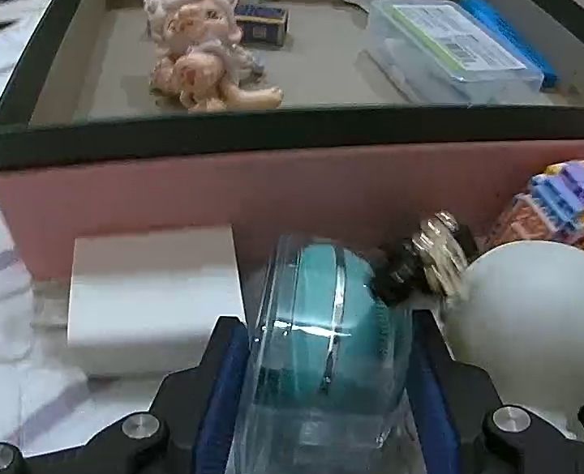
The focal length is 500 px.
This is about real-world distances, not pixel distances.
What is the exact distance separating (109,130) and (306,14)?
21.4 centimetres

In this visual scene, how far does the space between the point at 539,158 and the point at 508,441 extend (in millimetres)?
116

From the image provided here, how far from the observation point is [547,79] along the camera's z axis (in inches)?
10.29

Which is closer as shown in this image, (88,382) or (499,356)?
(499,356)

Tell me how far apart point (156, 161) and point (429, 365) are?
8.5cm

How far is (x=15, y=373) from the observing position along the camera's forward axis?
0.128m

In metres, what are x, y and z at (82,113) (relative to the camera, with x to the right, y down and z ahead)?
(-0.094, -0.053, 0.204)

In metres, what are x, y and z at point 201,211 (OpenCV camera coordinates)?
(-0.027, -0.007, 0.145)

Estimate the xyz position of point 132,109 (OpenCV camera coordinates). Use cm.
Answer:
(-7.3, -5.6, 21.3)

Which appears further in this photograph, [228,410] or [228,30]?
[228,30]

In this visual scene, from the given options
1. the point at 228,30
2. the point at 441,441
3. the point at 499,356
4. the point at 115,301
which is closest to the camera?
the point at 441,441

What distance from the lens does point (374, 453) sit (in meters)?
0.105

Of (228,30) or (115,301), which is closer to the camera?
(115,301)

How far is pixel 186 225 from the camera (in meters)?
0.148

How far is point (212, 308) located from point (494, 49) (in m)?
0.186

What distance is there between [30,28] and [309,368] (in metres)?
0.287

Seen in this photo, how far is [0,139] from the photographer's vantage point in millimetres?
116

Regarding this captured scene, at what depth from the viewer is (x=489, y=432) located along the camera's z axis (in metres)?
0.075

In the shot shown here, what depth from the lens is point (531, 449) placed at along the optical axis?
6.9 centimetres

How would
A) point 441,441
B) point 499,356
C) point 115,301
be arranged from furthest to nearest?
point 115,301, point 499,356, point 441,441

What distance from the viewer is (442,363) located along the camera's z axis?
0.096 meters

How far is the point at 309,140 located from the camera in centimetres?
13.5

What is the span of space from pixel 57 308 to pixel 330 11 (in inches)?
9.81
